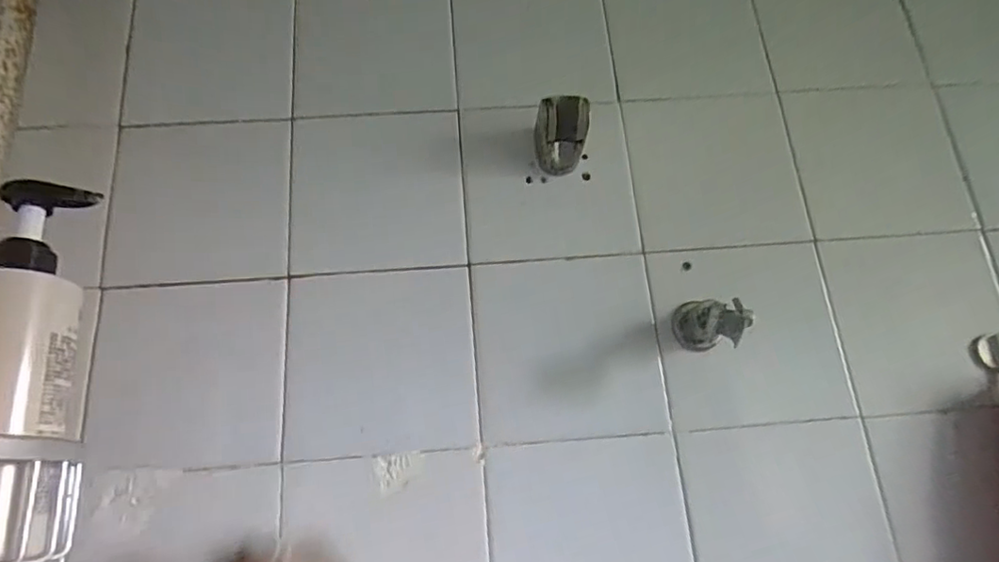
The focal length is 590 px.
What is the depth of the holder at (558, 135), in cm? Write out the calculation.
Edge pixels: (566, 95), (554, 176)
Real size ≈ 7.0 cm
Apparent size = √((566 - 554)² + (176 - 95)²) = 82 px
Distance from the camera = focal length · real size / apparent size = 590 · 7.0 / 82 = 50.4 cm
